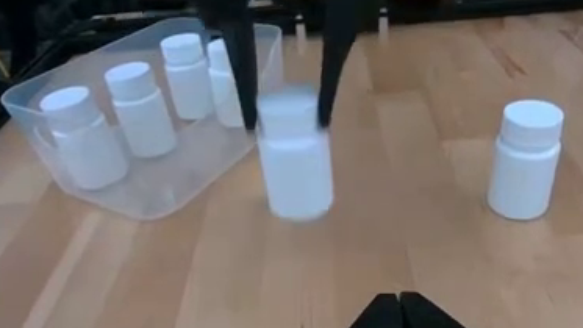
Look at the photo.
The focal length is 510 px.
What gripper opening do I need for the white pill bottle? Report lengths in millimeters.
41

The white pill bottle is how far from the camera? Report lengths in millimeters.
285

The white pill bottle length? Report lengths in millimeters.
79

